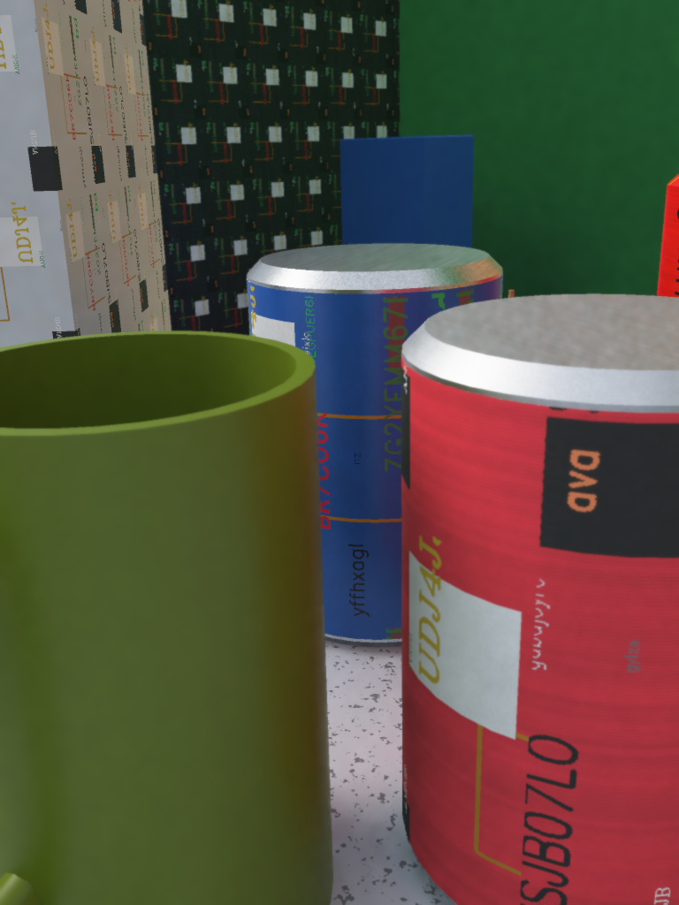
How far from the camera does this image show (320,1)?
322.7 centimetres

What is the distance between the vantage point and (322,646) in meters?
0.157

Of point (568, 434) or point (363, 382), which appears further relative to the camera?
point (363, 382)

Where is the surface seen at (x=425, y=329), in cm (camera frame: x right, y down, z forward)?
(1.5, -2.2, 15.6)

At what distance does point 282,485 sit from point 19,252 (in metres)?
0.165

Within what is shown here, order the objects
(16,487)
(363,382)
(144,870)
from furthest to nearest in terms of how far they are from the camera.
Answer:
1. (363,382)
2. (144,870)
3. (16,487)

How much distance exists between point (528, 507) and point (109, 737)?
70mm

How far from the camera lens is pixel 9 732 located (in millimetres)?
132

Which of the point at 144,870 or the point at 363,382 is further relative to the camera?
the point at 363,382

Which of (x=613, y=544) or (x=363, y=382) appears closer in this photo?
(x=613, y=544)

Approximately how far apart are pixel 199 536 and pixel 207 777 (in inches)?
1.58

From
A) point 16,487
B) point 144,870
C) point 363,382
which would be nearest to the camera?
point 16,487

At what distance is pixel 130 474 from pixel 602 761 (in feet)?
0.286

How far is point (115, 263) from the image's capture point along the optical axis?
32.0 cm

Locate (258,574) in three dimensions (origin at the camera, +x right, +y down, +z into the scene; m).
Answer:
(-0.012, 0.018, 0.132)

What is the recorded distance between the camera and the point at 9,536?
119mm

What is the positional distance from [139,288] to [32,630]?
0.836 feet

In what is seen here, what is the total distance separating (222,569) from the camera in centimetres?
12.7

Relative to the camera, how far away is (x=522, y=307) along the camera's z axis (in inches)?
6.83

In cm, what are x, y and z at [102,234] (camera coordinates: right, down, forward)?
(-8.1, -7.5, 30.4)

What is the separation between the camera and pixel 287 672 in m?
0.143

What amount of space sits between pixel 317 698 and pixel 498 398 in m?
0.063

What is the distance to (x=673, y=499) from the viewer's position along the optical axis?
0.126 metres
